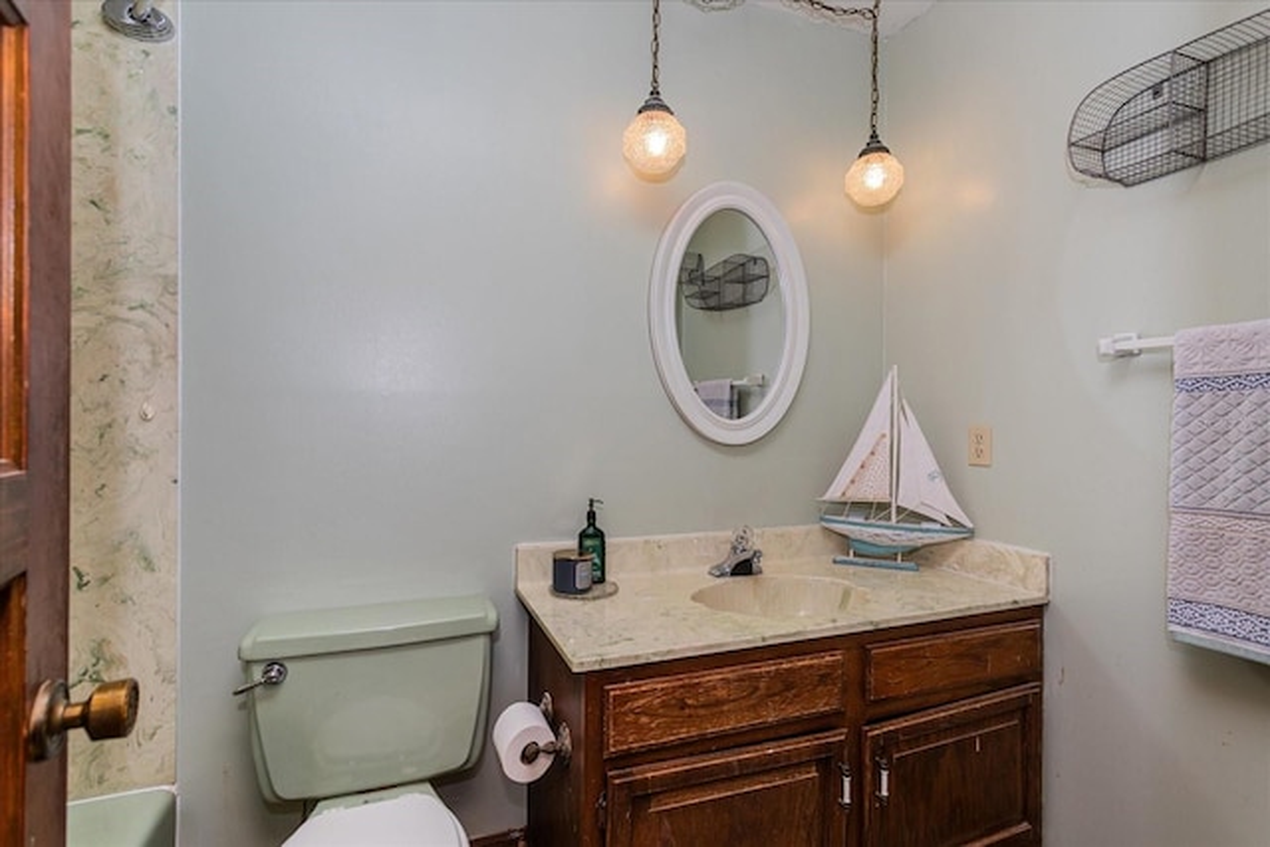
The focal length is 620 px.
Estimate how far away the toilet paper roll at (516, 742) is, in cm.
125.4
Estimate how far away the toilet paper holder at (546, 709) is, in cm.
125.7
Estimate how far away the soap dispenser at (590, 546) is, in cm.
164.0
